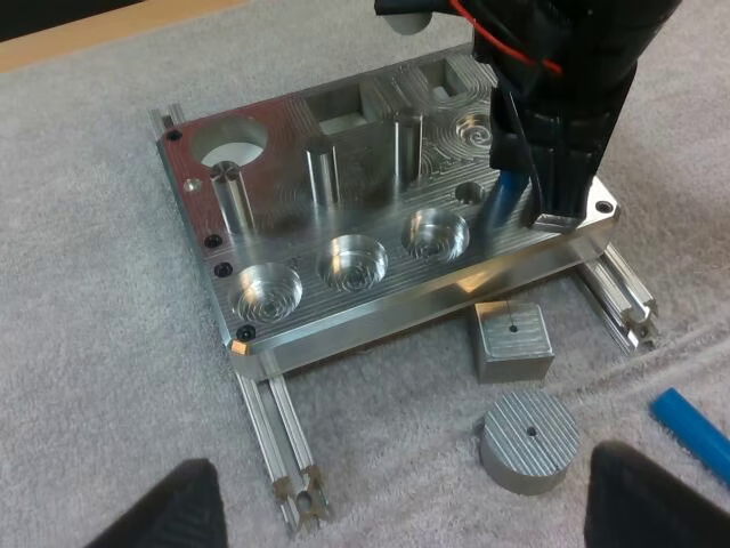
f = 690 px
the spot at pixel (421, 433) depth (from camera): 39.7 cm
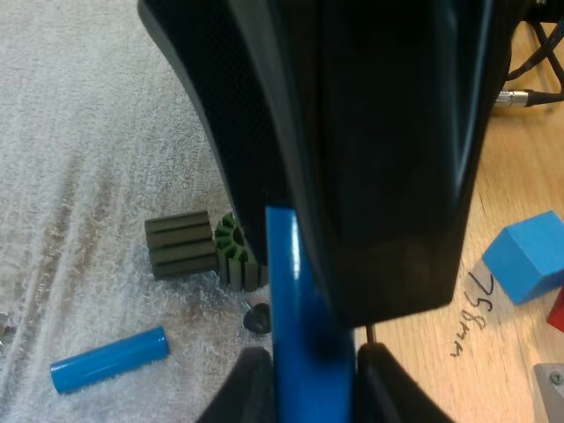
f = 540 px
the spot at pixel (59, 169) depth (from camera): 39.5 cm
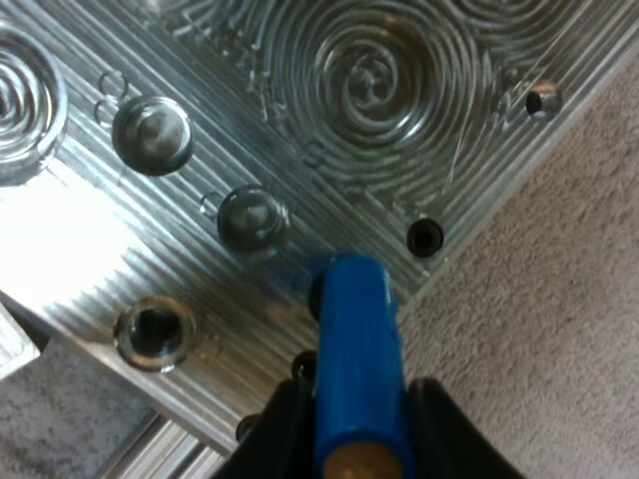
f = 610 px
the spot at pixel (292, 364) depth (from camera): 15.9 cm
